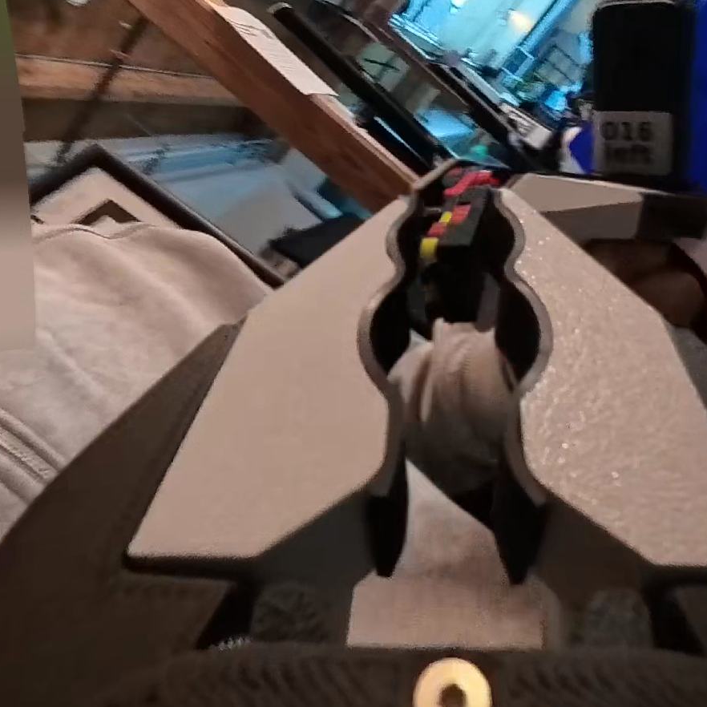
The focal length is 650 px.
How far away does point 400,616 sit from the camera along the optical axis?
268 mm

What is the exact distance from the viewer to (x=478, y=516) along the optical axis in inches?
16.50

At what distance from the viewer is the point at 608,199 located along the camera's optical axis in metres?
0.18

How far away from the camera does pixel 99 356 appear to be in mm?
344

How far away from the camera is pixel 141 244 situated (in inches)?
16.91

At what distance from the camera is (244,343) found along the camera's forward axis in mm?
95

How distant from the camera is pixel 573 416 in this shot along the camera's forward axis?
0.08m

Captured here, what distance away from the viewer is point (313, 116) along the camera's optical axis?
78.97 inches

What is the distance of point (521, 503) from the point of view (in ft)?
0.24

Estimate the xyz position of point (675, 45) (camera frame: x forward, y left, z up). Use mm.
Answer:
(238, -136, 131)
